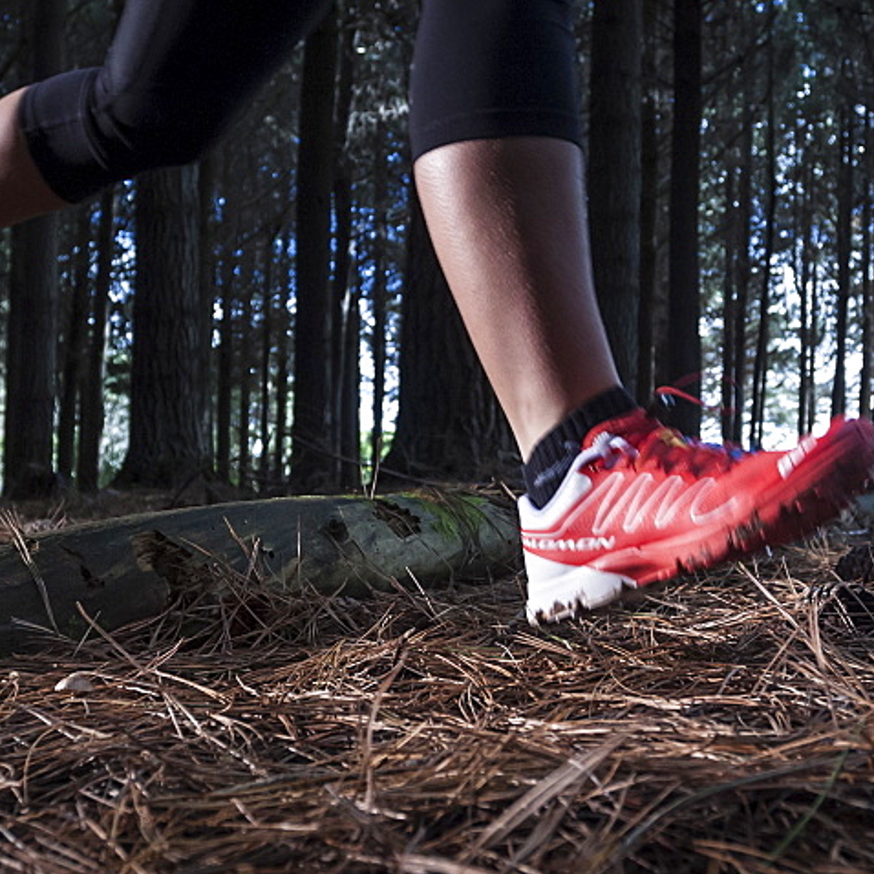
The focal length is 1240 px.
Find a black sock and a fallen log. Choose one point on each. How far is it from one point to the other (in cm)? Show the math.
Black sock: at (569, 443), depth ≈ 93.4 cm
Fallen log: at (141, 571), depth ≈ 111.7 cm
Difference across the image ≈ 38.9 cm
Depth difference = 111.7 - 93.4 = 18.3 cm
Total distance = √(difference across the image² + depth difference²) = √(38.9² + 18.3²) = 43.0 cm
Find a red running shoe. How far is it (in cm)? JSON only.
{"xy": [679, 509], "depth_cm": 87.1}
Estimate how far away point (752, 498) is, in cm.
83.4
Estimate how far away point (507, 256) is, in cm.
92.8
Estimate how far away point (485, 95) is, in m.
0.938
